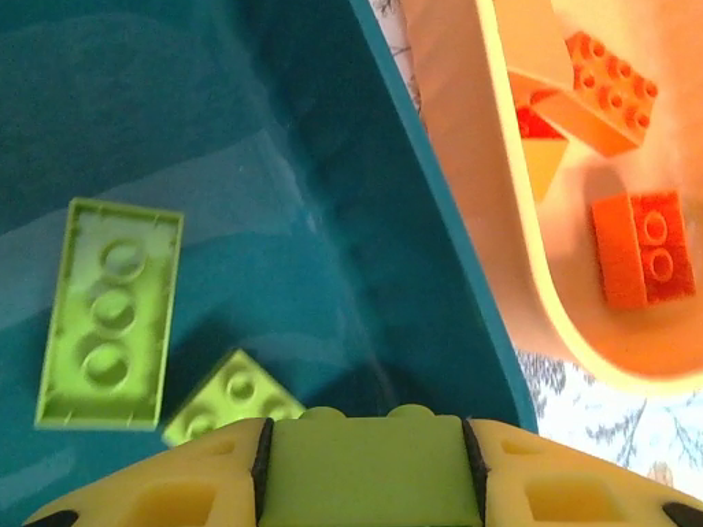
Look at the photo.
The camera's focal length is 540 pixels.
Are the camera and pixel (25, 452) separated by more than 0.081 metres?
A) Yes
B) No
A)

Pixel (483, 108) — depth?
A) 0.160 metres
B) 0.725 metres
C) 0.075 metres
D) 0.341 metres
A)

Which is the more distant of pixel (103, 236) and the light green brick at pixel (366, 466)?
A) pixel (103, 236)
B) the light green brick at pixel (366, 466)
A)

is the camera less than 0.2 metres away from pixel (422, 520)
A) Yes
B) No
A)

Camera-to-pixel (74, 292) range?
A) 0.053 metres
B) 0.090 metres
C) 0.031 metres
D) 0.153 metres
D)

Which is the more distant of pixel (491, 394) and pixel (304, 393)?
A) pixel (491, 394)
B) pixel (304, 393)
B)

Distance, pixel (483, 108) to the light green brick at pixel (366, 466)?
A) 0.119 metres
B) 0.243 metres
A)

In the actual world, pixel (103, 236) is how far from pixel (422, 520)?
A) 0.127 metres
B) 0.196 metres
A)

